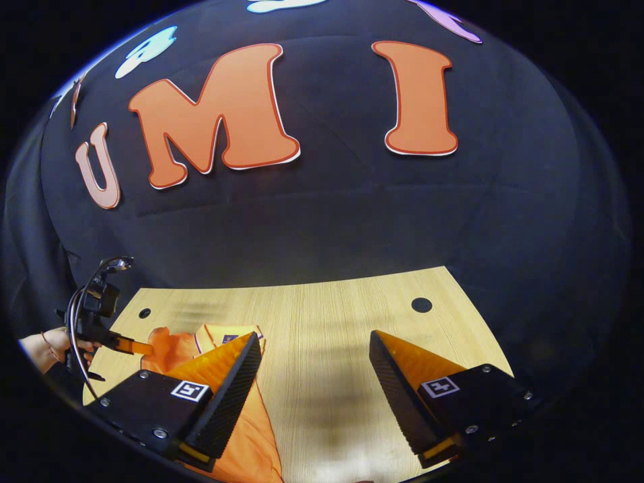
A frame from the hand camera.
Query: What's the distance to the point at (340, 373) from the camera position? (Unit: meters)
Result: I'd say 0.34 m.
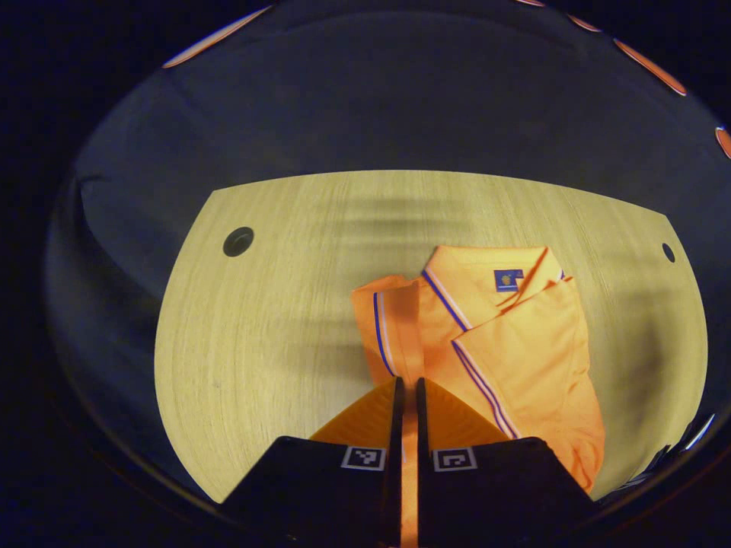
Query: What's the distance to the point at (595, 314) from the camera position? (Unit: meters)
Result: I'd say 0.20 m.
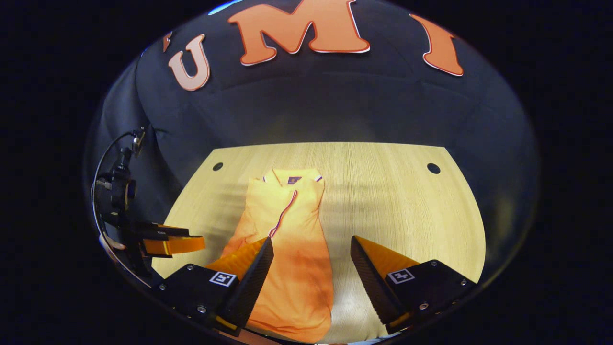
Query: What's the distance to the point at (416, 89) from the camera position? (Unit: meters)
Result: I'd say 0.30 m.
